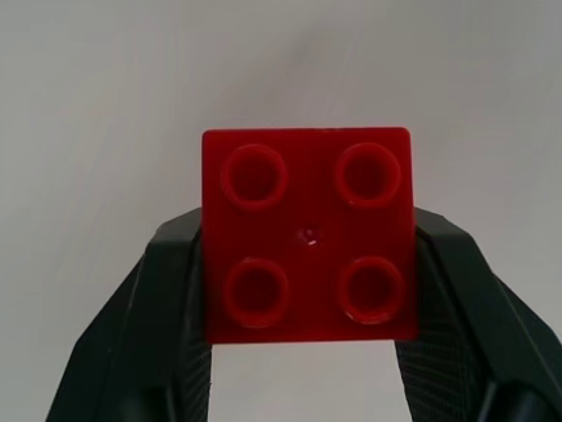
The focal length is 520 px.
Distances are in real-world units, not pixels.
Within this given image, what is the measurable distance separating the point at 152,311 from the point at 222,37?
11.2 cm

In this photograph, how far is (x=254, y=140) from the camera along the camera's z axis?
0.078 metres

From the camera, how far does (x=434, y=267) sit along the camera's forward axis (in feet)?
0.240

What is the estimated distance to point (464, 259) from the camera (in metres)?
0.073

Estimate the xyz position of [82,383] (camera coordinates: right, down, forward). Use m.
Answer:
(-0.023, 0.020, 0.061)

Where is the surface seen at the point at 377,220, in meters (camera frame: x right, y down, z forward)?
(0.014, 0.001, 0.079)

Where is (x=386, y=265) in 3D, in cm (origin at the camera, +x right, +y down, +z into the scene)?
(1.6, 0.8, 7.8)

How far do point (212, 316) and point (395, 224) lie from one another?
3.1 cm

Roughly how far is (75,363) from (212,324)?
21mm

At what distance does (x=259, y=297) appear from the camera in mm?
78

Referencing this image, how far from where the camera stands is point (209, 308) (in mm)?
79

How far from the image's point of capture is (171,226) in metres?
0.086

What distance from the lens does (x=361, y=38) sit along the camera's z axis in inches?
6.10

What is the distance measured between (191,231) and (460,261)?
4.0 centimetres

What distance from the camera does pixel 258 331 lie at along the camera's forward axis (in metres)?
0.078

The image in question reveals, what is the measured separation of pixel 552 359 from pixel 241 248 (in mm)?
43

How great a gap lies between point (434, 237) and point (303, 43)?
0.317 feet

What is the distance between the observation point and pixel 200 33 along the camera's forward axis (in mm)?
156
